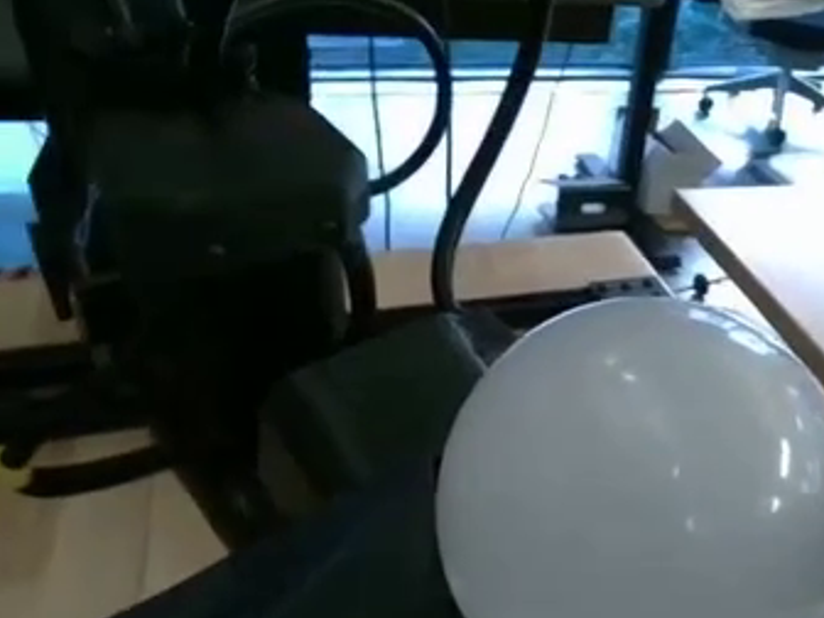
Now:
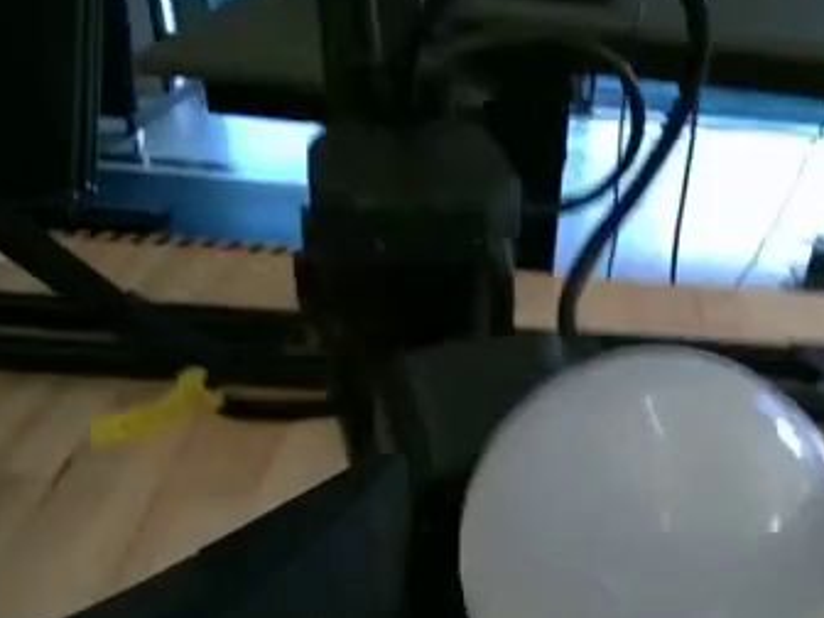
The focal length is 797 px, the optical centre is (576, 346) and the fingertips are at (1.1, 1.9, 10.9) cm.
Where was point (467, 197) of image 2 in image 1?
[310, 179]
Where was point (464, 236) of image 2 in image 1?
[311, 224]
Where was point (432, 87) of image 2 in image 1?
[235, 59]
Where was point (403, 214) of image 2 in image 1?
[235, 209]
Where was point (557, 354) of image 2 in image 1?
[462, 336]
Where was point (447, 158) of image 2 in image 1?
[264, 138]
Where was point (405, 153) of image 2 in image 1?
[214, 138]
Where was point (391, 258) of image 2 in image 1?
[224, 263]
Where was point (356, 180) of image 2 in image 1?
[161, 177]
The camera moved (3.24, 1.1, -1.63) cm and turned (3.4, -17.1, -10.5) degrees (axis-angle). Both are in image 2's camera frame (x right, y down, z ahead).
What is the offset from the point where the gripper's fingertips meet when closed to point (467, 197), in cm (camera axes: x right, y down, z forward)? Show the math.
In image 1: (310, 179)
Lens distortion: small
Without the rotation = (310, 179) rotated by (-3.4, 17.1, 10.5) degrees = (586, 213)
Shift in x = 586 - 467 = 119 px
Pixels from centre = 586 - 576 = 10 px
Depth = (focal length · move right - pixels from centre · move ahead) / shift = (797 · 3.24 - 10 · (-1.63)) / 119 = (2582.28 - (-16.3)) / 119 = 2598.58 / 119 = 21.8 cm
Right of the camera = (x - centre x) · depth / focal length = (467 - 576) · 21.8 / 797 = -3.0 cm
Down from the camera = (y - centre y) · depth / focal length = (197 - 346) · 21.8 / 797 = -4.1 cm
From the fingertips = (right, down, depth) - fingertips = (-3.0, -4.1, 21.8) - (1.1, 1.9, 10.9) = (-4.1, -6.0, 10.9) cm
Between the fingers? no
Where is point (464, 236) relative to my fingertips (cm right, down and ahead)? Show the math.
In image 1: (311, 224)
Lens distortion: small
Without the rotation = (311, 224) rotated by (-3.4, 17.1, 10.5) degrees = (579, 254)
Shift in x = 579 - 464 = 115 px
Pixels from centre = 579 - 576 = 3 px
Depth = (focal length · move right - pixels from centre · move ahead) / shift = (797 · 3.24 - 3 · (-1.63)) / 115 = (2582.28 - (-4.89)) / 115 = 2587.17 / 115 = 22.5 cm
Right of the camera = (x - centre x) · depth / focal length = (464 - 576) · 22.5 / 797 = -3.2 cm
Down from the camera = (y - centre y) · depth / focal length = (236 - 346) · 22.5 / 797 = -3.1 cm
From the fingertips = (right, down, depth) - fingertips = (-3.2, -3.1, 22.5) - (1.1, 1.9, 10.9) = (-4.3, -5.0, 11.6) cm
Between the fingers? no
